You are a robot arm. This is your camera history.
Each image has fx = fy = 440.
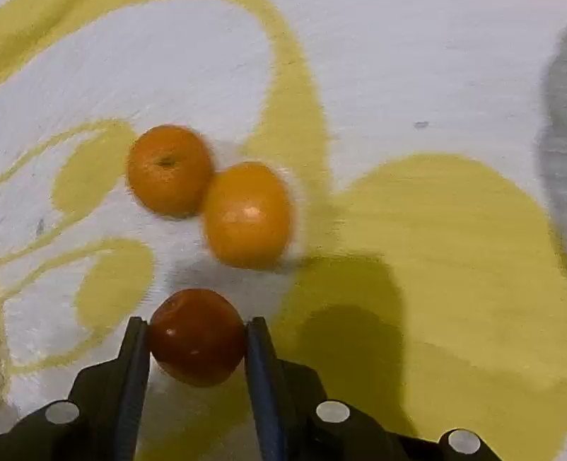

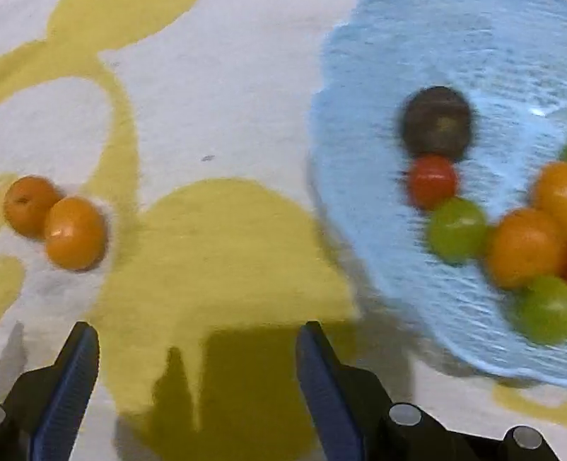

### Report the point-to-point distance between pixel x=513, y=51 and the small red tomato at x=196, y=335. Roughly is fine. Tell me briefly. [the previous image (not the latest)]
Best guess: 8 inches.

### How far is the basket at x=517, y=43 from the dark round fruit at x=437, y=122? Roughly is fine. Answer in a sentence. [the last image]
My estimate is 4 inches.

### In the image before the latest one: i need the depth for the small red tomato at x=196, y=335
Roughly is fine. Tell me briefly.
Roughly 5 inches.

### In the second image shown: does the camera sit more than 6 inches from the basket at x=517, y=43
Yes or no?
Yes.

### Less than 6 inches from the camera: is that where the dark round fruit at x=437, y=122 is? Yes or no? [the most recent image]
No.

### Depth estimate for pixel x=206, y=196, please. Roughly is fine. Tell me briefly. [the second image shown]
10 inches from the camera.

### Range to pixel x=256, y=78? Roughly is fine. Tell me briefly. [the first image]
Somewhere near 8 inches.

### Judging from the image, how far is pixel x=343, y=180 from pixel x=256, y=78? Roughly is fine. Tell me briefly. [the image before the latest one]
Close to 3 inches.

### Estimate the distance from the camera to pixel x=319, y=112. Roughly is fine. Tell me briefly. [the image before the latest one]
8 inches, roughly.

